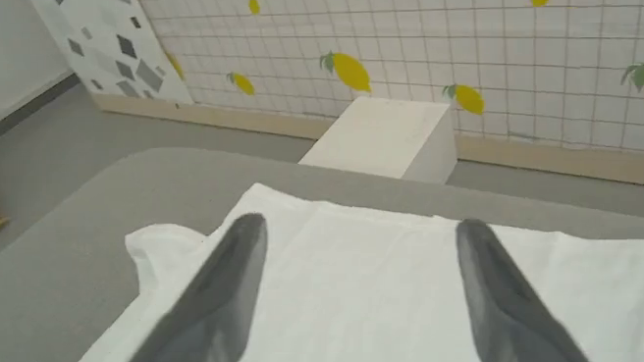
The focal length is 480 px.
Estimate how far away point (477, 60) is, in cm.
84.2
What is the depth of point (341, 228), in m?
0.42
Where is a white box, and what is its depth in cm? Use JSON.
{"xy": [390, 136], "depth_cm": 89.6}
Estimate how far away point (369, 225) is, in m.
0.41
